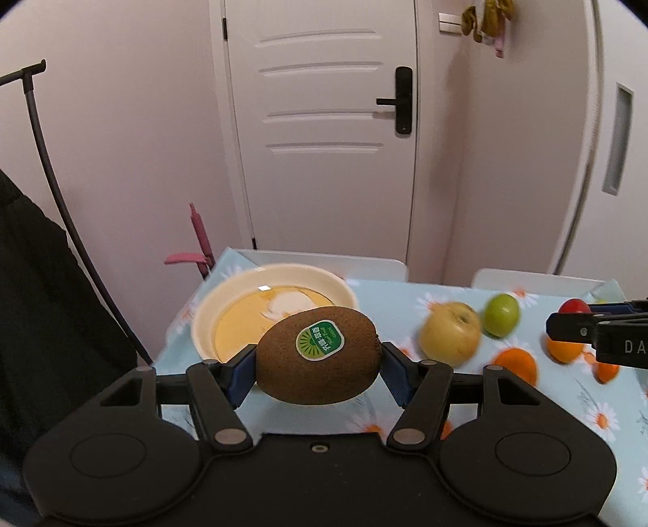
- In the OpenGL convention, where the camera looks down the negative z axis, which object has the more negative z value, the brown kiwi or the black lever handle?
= the black lever handle
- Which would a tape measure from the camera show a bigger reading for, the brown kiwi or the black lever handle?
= the black lever handle
